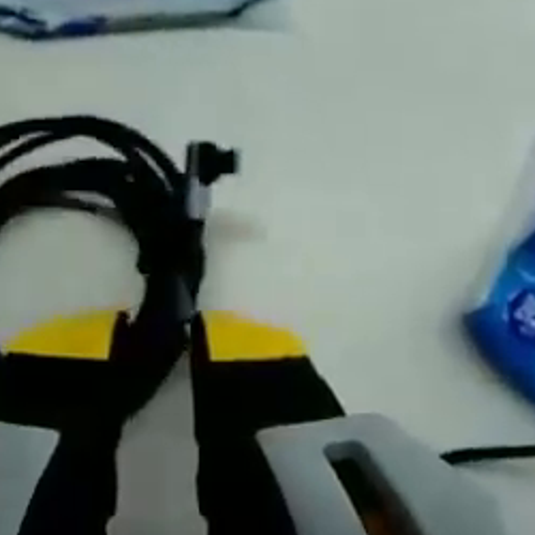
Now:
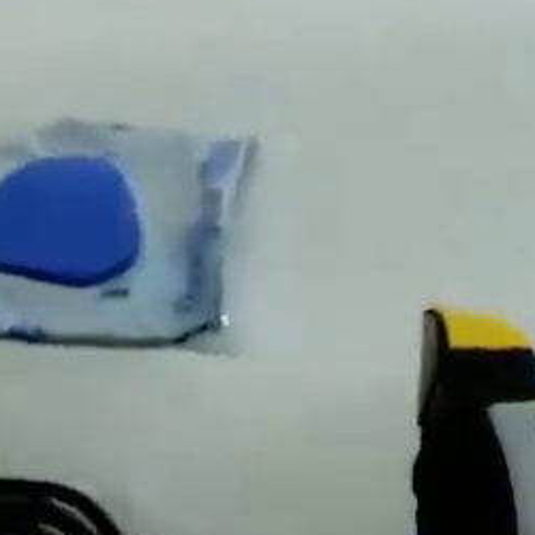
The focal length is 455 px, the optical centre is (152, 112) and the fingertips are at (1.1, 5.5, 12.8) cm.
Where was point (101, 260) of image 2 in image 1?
out of view
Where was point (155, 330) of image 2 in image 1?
[209, 6]
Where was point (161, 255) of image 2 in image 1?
out of view
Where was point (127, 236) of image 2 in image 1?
out of view
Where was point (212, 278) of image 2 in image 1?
out of view
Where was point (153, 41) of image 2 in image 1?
out of view
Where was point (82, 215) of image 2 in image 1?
out of view
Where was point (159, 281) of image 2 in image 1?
out of view
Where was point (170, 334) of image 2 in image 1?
[224, 8]
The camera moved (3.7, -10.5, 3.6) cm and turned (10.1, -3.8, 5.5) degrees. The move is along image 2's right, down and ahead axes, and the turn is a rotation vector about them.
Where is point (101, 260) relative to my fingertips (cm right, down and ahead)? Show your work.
In image 1: out of view, so can't triangulate
Depth ≈ 20.3 cm
Right of the camera ≈ -2.4 cm
Down from the camera ≈ 6.9 cm
Offset = (right, down, depth) - fingertips = (-2.4, 6.9, 20.3) - (1.1, 5.5, 12.8) = (-3.5, 1.4, 7.5) cm
Would closing now pinch that exact spot? no
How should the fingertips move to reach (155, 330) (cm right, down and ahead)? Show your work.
In image 1: (209, 6)
Lens distortion: too large to triangulate
Depth ≈ 17.2 cm
Right of the camera ≈ 0.1 cm
Down from the camera ≈ 9.0 cm
Offset = (right, down, depth) - fingertips = (0.1, 9.0, 17.2) - (1.1, 5.5, 12.8) = (-1.0, 3.5, 4.4) cm
Would closing now pinch that exact spot? no
